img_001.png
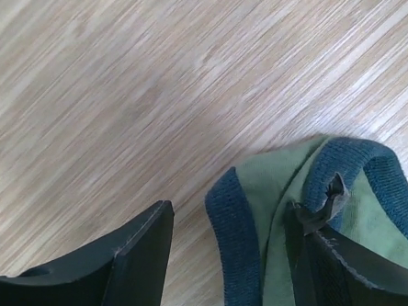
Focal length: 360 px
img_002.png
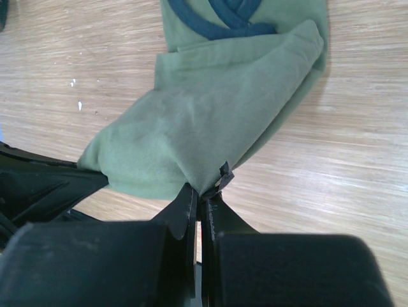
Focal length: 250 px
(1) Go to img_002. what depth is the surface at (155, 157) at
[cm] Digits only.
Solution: 18.3
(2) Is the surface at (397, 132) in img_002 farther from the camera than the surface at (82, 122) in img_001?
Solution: Yes
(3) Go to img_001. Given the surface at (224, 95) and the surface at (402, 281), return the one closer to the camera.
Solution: surface at (402, 281)
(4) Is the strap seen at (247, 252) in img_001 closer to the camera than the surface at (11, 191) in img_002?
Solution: Yes
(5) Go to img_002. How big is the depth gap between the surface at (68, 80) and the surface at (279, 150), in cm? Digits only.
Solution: 17.0
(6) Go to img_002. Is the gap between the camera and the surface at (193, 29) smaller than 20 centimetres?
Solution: No
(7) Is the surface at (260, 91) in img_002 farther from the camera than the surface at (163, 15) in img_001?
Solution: Yes
